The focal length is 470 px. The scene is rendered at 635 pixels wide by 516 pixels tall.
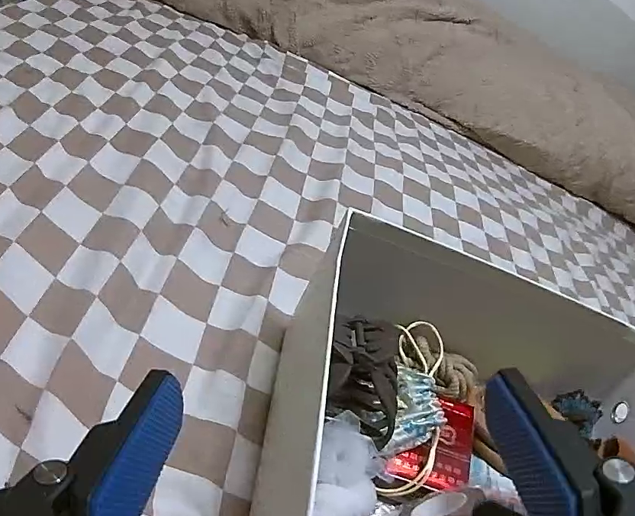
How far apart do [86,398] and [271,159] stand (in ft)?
1.041

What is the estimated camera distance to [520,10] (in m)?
0.907

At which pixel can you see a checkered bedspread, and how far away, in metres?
[30,186], 0.314 metres

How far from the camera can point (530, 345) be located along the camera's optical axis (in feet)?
1.085

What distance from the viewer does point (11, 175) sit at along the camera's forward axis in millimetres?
310

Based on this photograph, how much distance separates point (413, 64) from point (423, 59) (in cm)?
2.4

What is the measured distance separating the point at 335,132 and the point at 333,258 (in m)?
0.374

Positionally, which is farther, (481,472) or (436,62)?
(436,62)

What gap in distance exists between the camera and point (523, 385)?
3.87 inches

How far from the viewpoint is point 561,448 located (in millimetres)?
76

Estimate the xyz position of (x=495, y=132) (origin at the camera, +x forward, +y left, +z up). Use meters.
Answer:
(0.774, -0.318, 0.224)

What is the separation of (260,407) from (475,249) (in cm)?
33.3

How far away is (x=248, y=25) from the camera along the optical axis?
69.9cm

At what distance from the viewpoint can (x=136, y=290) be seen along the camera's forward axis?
306 millimetres

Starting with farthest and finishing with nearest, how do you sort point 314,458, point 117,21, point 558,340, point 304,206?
point 117,21 > point 304,206 > point 558,340 > point 314,458

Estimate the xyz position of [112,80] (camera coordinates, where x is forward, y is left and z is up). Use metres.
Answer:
(0.455, 0.227, 0.194)

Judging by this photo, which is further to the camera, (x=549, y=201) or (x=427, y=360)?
(x=549, y=201)

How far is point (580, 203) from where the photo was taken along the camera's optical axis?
807mm
